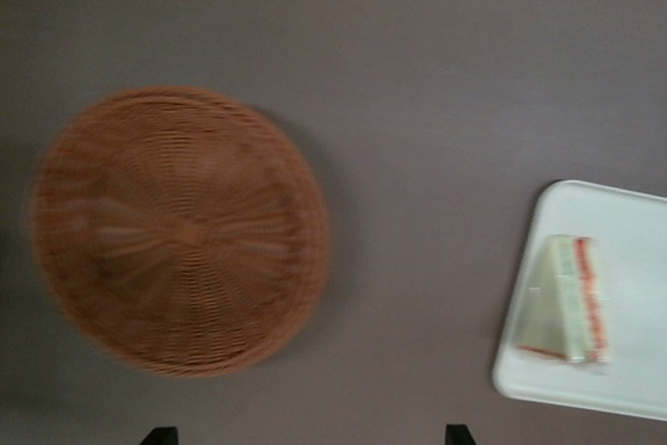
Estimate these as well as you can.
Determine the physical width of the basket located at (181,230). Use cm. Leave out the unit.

29.2

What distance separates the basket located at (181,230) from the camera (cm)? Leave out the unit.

49.5

